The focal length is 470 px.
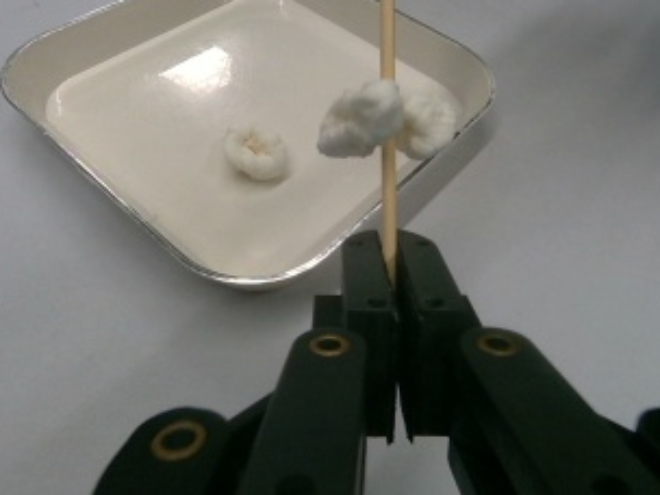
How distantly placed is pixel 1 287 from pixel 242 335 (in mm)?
77

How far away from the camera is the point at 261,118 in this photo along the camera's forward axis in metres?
0.192

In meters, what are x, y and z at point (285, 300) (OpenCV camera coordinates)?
(-0.014, 0.017, 0.150)

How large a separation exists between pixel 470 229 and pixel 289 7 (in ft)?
0.493

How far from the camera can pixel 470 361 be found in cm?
6.5

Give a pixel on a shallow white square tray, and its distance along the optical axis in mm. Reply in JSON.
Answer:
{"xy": [194, 202], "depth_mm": 166}

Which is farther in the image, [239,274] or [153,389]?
[239,274]

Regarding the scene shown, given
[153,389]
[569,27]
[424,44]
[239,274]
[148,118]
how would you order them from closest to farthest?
[153,389], [239,274], [148,118], [424,44], [569,27]

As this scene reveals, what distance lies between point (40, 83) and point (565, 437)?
21.1 centimetres

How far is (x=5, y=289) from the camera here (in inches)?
5.73

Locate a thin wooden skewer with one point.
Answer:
[387, 48]

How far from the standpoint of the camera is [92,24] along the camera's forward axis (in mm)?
195

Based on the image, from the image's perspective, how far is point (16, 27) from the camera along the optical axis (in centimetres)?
21.7

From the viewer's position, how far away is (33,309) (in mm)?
143

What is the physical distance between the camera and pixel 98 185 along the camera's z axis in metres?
0.147

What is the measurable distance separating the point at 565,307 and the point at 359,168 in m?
0.088

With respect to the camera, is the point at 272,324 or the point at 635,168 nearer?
the point at 272,324

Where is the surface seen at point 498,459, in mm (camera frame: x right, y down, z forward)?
(21, 26, 57)

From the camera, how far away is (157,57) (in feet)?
0.686
